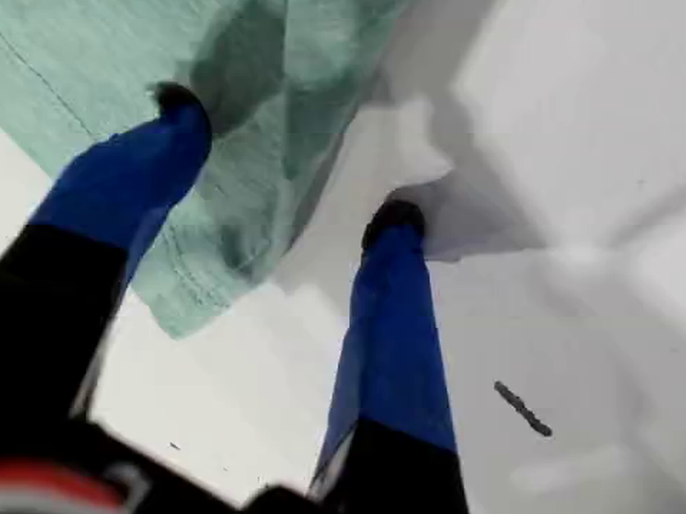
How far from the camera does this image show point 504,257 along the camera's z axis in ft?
0.437

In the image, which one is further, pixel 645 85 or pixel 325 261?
pixel 325 261

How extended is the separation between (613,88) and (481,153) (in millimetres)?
24

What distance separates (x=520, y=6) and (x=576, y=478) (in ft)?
0.344

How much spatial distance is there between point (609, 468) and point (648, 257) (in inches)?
2.17

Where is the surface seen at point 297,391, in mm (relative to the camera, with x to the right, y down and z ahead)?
(-12, 35, 183)

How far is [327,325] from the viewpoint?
0.165 metres

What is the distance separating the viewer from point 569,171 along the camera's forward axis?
0.118 m

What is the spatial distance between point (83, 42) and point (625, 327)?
0.122 meters

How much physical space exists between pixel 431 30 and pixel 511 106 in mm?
18

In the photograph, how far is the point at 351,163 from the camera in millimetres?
138

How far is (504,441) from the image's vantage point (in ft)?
0.525

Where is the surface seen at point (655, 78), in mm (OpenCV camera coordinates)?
(47, -27, 105)

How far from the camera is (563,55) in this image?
10.8 cm

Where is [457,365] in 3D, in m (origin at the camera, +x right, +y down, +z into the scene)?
(0.025, 0.024, 0.154)

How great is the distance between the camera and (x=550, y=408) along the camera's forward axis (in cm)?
14.8

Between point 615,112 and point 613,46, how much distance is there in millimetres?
10

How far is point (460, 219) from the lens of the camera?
13.3 cm

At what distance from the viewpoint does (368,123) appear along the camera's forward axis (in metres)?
0.131

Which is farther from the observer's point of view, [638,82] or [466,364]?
[466,364]

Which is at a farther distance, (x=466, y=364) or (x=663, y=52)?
(x=466, y=364)
